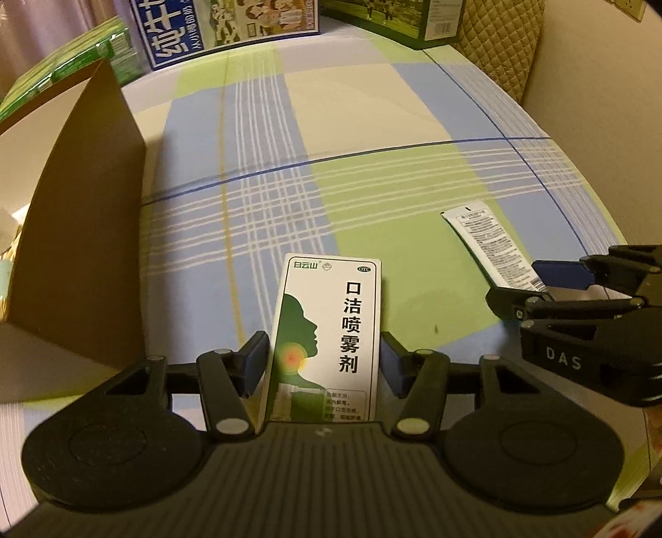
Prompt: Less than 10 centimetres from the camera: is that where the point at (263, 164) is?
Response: No.

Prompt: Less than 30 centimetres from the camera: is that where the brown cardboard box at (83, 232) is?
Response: Yes.

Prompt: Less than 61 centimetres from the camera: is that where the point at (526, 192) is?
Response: Yes.

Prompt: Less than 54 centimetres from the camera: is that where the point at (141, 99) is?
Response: Yes.

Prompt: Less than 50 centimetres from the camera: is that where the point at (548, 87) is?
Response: No.

